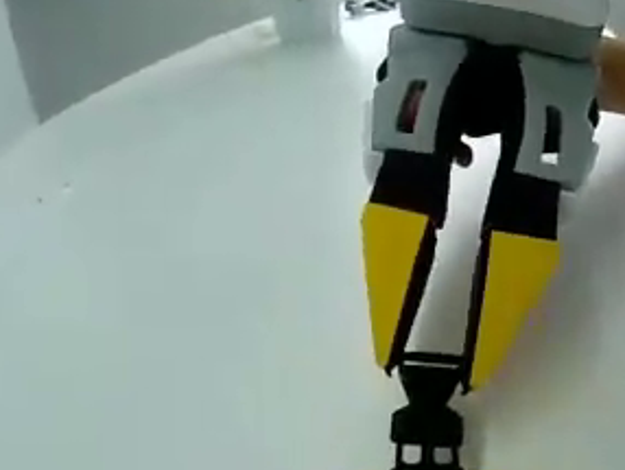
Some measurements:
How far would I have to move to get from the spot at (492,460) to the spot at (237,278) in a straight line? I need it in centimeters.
about 15 centimetres
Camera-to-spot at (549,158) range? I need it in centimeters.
about 14 centimetres
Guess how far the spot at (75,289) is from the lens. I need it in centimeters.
about 26 centimetres
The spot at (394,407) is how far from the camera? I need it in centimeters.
about 15 centimetres
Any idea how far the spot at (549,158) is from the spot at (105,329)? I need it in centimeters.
about 22 centimetres
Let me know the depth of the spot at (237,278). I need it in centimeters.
about 23 centimetres
